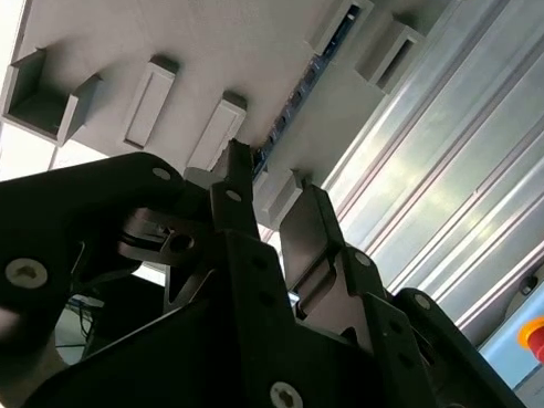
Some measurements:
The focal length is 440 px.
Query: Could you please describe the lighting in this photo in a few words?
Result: Bright, with glare on metal
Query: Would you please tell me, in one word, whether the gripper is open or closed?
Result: Open
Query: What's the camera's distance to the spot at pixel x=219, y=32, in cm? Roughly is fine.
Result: The depth is 25 centimetres.
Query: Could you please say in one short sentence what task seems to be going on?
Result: The robot seems to be handling a thin strip that looks like a RAM stick, near some grey holders.
